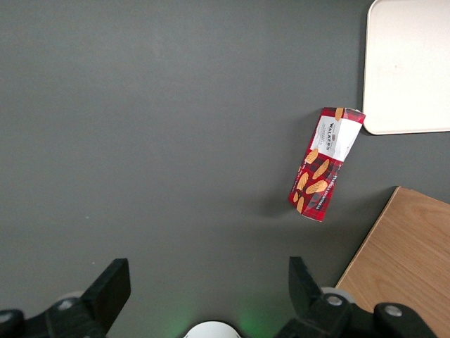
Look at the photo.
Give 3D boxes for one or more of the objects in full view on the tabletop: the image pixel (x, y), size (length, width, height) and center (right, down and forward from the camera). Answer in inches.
red shortbread packet: [337, 129], [8.0, 1.9, 4.3], [7.4, -0.6, 21.0] in

